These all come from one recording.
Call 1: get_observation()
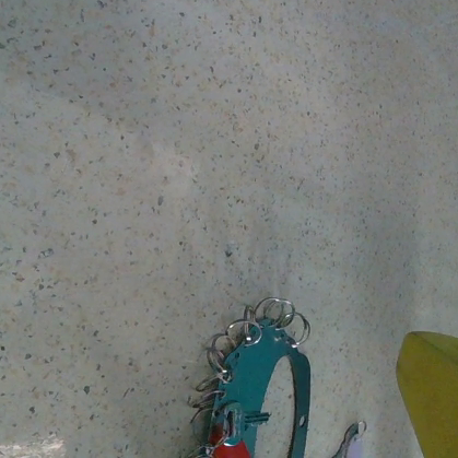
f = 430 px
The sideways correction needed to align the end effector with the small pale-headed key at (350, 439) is 0.14 m to the right.
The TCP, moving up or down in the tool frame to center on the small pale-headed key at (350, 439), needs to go 0.29 m down.
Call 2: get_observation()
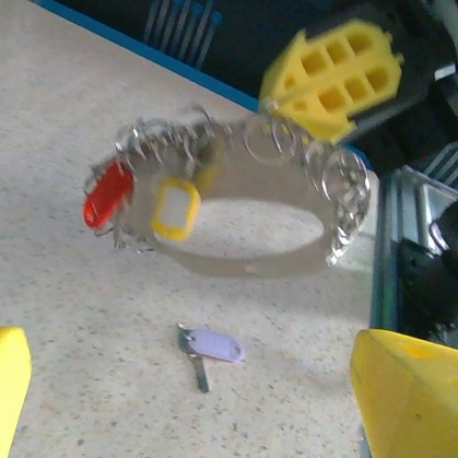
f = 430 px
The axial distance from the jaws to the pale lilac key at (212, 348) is 0.19 m.
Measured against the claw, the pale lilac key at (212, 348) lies right.
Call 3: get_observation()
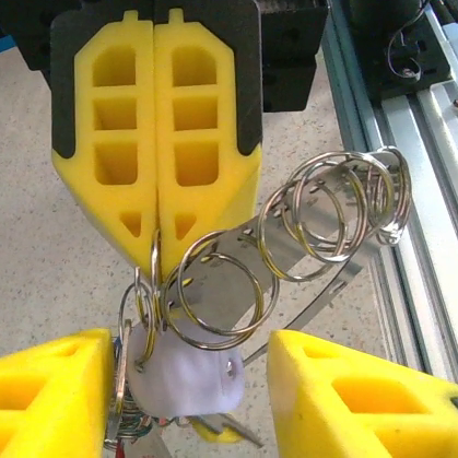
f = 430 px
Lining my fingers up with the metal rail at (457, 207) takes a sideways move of 0.20 m to the right.
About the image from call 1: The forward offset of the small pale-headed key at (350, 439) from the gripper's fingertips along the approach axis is 0.17 m.
